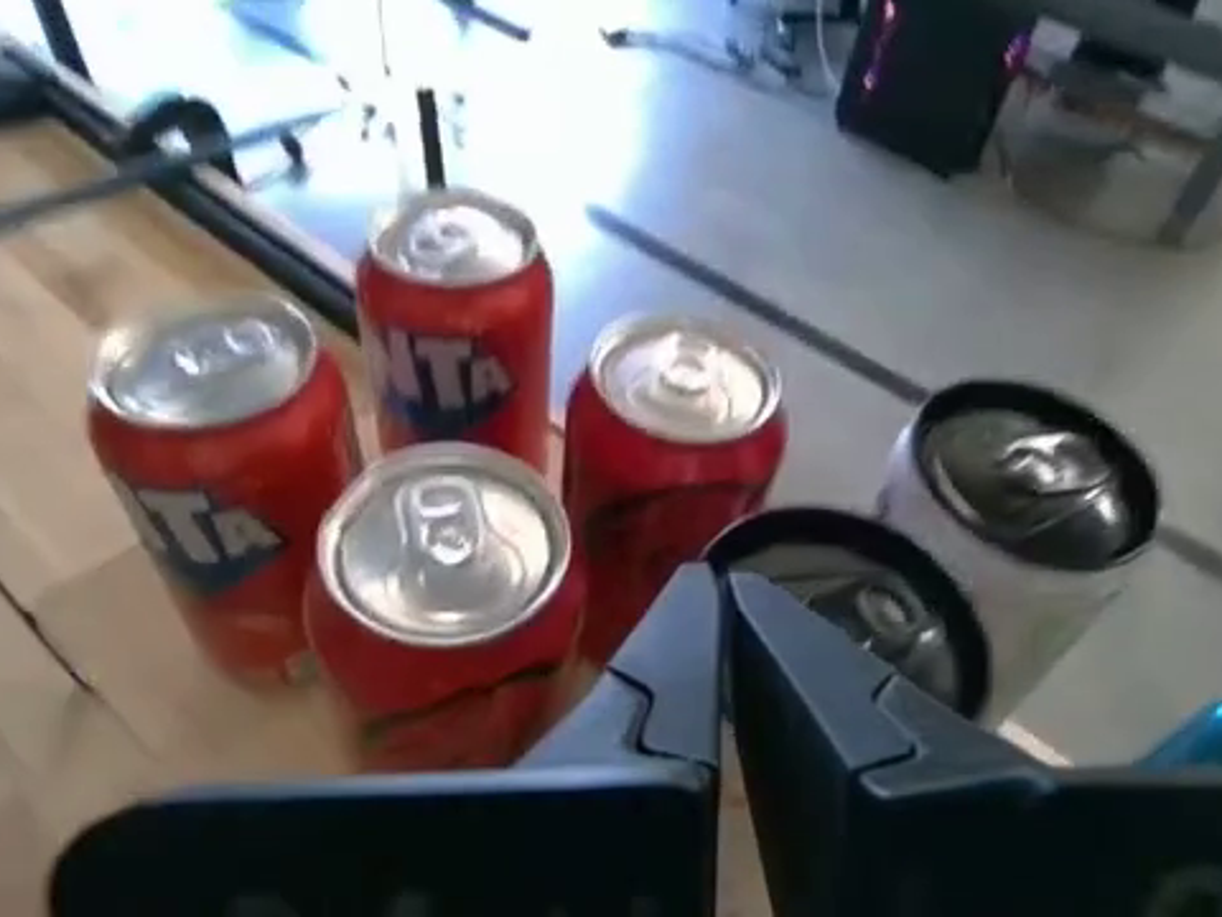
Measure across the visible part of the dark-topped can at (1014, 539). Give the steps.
True size ~ 5.4 cm
Edges: (902, 436), (1097, 615)
Size in pixels = sqrt((1097 - 902)**2 + (615 - 436)**2) = 265 px
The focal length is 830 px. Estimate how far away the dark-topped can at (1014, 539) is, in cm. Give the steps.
Depth = focal length * true size / size in pixels = 830 * 5.4 / 265 = 16.9 cm
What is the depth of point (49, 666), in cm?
32.6
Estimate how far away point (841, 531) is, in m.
0.158
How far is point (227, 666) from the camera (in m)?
0.271
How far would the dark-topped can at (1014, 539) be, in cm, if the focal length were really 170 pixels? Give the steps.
Depth = focal length * true size / size in pixels = 170 * 5.4 / 265 = 3.5 cm
